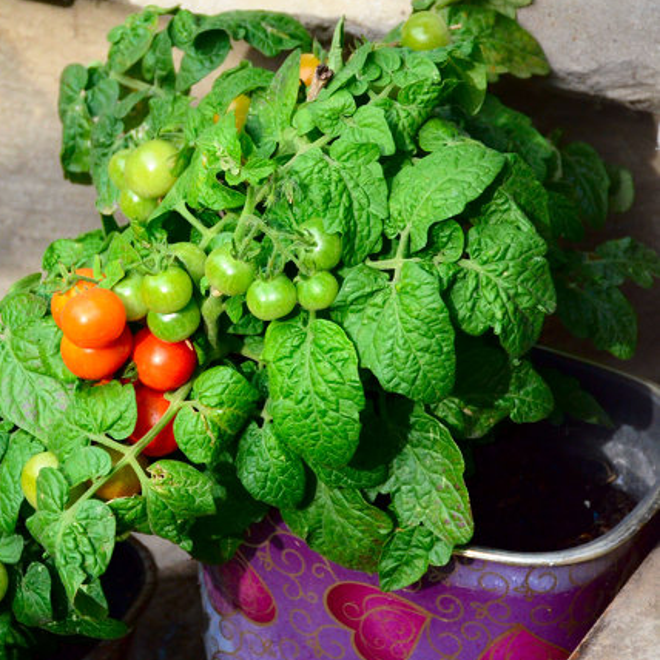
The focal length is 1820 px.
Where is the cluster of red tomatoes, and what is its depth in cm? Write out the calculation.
Position in the image: (114, 350)
Edge pixels: (77, 272), (170, 452)
Size in pixels = √((170 − 77)² + (452 − 272)²) = 203 px
Actual size ≈ 7.0 cm
Depth = focal length × actual size ÷ size in pixels = 1820 × 7.0 ÷ 203 = 62.8 cm
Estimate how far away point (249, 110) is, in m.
0.677
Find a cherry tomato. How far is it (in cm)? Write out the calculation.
Position in the image: (150, 418)
Edge pixels: (144, 386), (161, 457)
Size in pixels = √((161 − 144)² + (457 − 386)²) = 73 px
Actual size ≈ 2.6 cm
Depth = focal length × actual size ÷ size in pixels = 1820 × 2.6 ÷ 73 = 64.8 cm
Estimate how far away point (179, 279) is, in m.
0.608
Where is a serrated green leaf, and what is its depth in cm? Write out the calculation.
Position in the image: (313, 390)
Edge pixels: (299, 316), (329, 466)
Size in pixels = √((329 − 299)² + (466 − 316)²) = 153 px
Actual size ≈ 5.1 cm
Depth = focal length × actual size ÷ size in pixels = 1820 × 5.1 ÷ 153 = 60.7 cm
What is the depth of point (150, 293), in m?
0.609
